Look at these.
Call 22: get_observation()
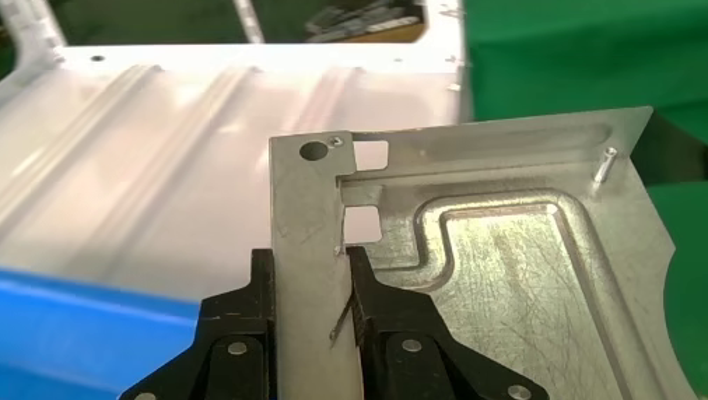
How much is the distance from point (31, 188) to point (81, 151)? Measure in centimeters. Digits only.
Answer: 7.0
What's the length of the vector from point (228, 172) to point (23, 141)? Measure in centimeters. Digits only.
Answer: 27.6
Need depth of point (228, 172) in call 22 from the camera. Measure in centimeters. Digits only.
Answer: 55.5
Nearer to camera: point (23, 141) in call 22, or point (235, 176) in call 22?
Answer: point (235, 176) in call 22
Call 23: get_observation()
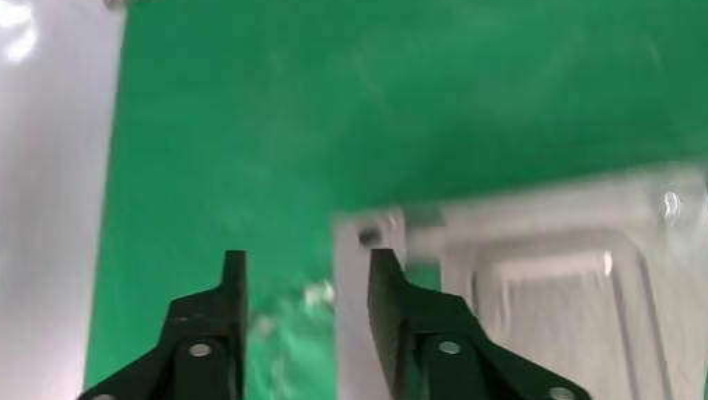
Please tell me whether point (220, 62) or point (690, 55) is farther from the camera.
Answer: point (220, 62)
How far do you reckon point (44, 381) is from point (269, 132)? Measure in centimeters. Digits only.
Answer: 25.8
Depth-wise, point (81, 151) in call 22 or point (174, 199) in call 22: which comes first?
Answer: point (174, 199) in call 22
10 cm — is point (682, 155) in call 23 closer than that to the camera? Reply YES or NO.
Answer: NO.
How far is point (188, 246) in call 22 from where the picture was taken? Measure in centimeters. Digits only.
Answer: 48.0
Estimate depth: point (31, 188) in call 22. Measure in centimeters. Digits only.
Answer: 57.4
